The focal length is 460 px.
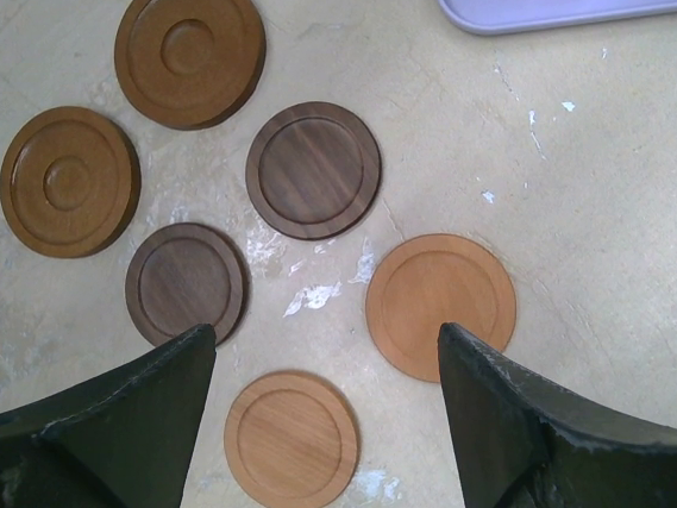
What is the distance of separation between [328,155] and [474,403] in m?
0.22

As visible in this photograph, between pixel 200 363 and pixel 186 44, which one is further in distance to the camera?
pixel 186 44

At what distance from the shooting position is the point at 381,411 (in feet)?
0.95

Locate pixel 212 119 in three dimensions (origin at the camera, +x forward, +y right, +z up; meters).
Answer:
(0.313, -0.085, 0.090)

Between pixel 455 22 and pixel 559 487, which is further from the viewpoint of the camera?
pixel 455 22

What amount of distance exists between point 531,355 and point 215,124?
25.4 cm

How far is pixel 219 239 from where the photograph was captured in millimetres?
310

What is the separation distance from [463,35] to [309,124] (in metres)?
0.11

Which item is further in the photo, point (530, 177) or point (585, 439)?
point (530, 177)

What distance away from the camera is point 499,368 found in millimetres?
102

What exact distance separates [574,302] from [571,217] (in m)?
0.05

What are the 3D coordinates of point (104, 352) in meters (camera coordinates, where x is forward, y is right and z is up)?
(0.334, -0.168, -0.071)

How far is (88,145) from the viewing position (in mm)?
333

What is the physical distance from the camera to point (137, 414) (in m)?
0.09

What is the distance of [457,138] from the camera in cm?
28.6

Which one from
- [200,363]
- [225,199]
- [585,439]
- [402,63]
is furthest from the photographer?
[225,199]

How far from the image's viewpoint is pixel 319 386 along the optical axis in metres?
0.29

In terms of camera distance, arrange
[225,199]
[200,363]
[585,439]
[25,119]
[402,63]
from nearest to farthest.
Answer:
[585,439] < [200,363] < [402,63] < [225,199] < [25,119]

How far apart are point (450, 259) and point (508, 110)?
99mm

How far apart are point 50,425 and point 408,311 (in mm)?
229

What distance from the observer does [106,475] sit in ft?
0.27

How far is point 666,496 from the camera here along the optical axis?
0.158 feet

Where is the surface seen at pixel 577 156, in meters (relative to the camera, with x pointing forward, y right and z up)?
(0.271, 0.143, 0.058)
